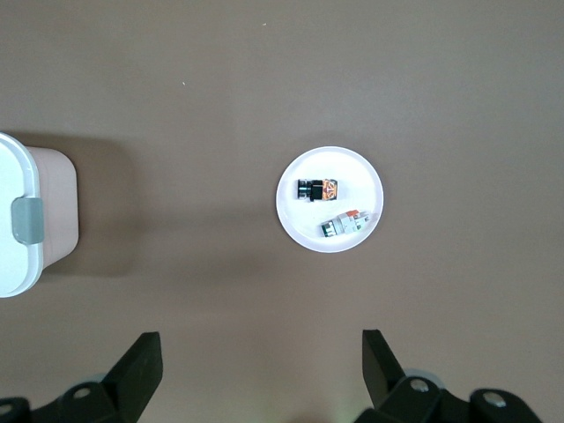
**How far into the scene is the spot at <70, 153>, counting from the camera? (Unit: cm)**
61

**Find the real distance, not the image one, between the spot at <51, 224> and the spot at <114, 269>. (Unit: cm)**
15

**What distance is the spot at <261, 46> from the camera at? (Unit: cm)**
57

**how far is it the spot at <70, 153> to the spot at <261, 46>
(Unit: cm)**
39

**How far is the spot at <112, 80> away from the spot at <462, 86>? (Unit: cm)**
60

